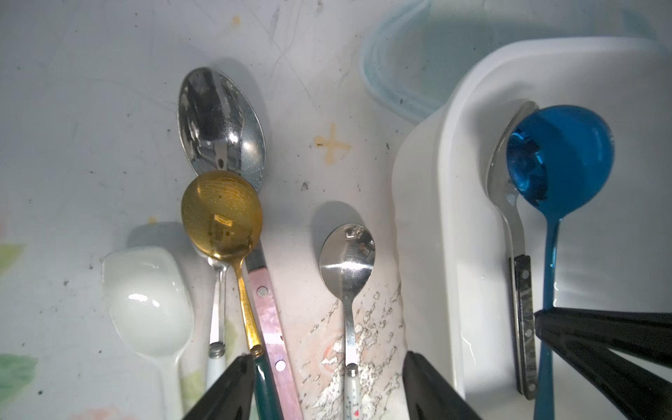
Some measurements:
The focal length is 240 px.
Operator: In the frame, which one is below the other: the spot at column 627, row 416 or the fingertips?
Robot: the spot at column 627, row 416
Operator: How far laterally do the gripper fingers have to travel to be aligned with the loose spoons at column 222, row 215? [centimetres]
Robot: left: 5.7 centimetres
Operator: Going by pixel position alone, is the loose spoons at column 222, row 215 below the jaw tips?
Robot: no
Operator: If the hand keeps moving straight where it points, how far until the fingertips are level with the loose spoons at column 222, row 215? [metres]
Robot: 0.049 metres
